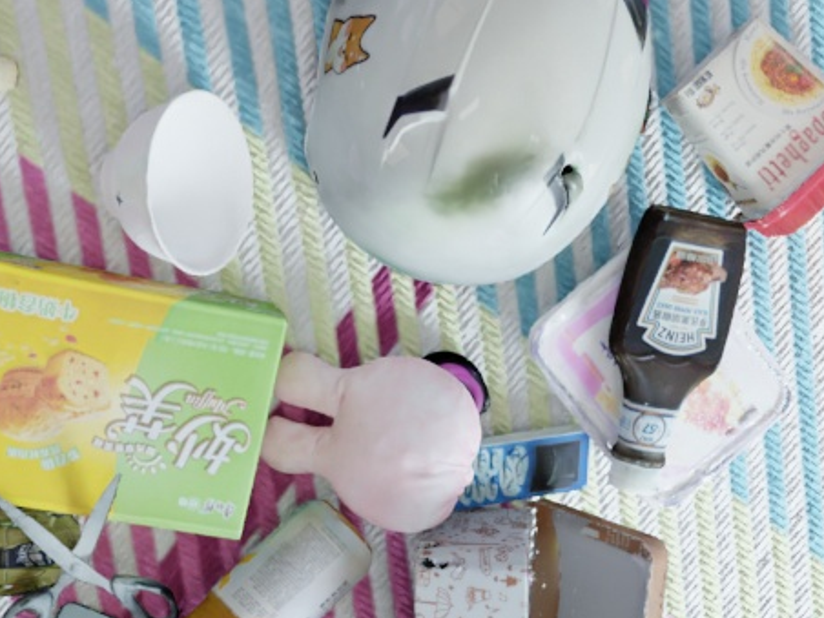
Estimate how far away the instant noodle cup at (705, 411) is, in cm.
119.4
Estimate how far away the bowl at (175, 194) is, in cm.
108.5
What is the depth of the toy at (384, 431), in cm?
114.4
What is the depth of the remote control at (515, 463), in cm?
119.6
